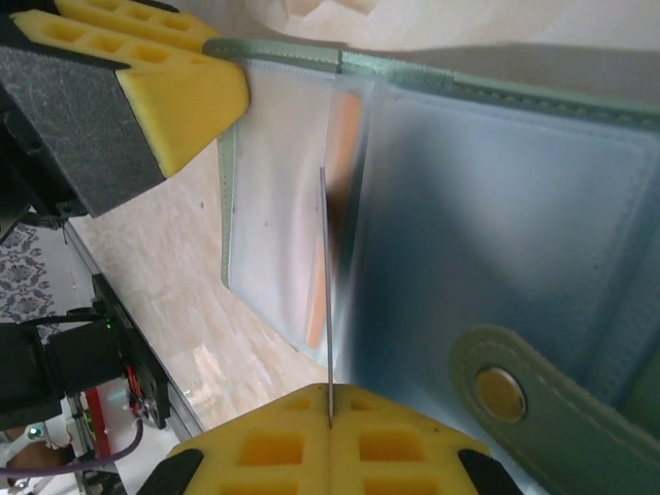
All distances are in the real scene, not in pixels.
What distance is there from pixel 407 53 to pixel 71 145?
102 millimetres

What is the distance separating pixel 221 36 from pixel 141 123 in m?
0.05

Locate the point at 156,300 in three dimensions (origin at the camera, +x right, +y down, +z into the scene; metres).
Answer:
(-0.135, 0.038, 0.314)

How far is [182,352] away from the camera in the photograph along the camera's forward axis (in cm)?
29.2

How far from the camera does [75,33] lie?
0.12 meters

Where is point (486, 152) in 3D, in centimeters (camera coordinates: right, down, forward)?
(3.3, -2.1, 8.6)

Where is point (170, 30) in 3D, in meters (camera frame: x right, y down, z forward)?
(-0.053, -0.074, 0.135)

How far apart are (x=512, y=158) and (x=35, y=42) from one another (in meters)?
0.12

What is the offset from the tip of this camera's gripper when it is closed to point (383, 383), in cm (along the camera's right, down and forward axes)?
(1.6, 0.6, 3.5)

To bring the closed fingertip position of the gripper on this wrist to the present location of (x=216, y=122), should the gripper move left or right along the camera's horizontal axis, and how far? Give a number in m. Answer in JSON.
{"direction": "left", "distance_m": 0.039}

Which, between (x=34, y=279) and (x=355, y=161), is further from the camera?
(x=34, y=279)

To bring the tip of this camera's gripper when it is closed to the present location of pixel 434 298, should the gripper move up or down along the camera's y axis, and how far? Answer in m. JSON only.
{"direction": "up", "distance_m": 0.023}

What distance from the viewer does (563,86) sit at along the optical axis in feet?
0.24

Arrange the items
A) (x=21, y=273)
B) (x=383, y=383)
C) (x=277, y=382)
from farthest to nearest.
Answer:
(x=21, y=273) → (x=277, y=382) → (x=383, y=383)

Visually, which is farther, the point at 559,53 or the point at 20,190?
the point at 20,190

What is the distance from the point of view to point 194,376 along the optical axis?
284 millimetres

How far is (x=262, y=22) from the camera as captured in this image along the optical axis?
0.14m

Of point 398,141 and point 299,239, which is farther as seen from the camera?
point 299,239

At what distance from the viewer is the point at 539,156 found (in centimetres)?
7.8

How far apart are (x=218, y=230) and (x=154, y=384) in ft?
0.71

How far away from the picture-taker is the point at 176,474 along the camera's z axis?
0.188 feet

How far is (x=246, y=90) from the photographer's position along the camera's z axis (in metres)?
0.14

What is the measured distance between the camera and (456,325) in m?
0.10

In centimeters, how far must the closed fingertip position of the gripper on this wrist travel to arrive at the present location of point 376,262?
4.3

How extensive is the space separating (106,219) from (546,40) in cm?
39.6

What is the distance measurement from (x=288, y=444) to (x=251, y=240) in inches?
4.38

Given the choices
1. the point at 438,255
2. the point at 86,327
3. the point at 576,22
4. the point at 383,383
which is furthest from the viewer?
the point at 86,327
